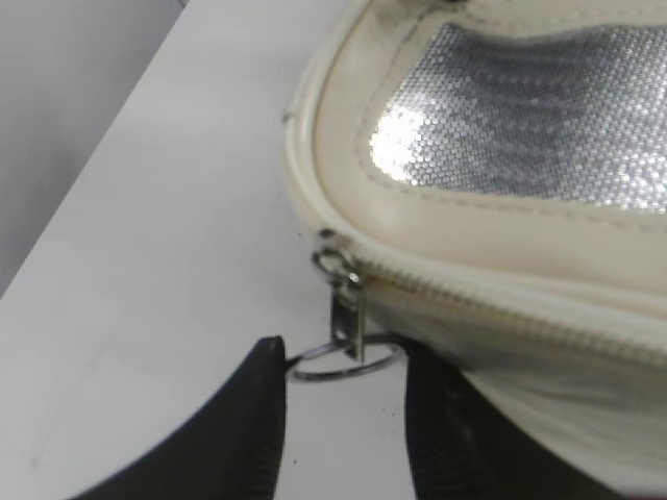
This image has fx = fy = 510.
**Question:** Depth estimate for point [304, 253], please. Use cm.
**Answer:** 25.8 centimeters

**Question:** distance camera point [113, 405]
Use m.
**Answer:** 0.247 meters

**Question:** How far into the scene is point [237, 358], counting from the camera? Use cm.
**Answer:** 24.0 centimeters

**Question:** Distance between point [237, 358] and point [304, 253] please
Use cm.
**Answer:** 6.0 centimeters

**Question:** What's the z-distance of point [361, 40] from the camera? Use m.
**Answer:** 0.112 meters

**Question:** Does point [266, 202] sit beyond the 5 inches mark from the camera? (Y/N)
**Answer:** Y

